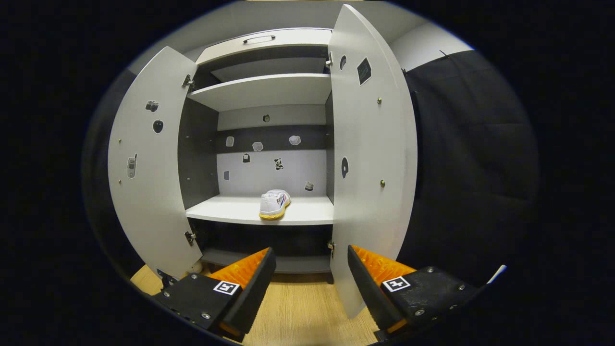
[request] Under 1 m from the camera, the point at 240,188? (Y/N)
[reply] Y
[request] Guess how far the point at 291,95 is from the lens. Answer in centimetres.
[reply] 50.3 cm
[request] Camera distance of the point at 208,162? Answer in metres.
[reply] 0.539 m
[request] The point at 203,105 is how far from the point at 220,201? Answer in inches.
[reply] 17.6 in
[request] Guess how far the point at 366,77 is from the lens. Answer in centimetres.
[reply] 14.9 cm
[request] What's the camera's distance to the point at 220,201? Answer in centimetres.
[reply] 52.3 cm
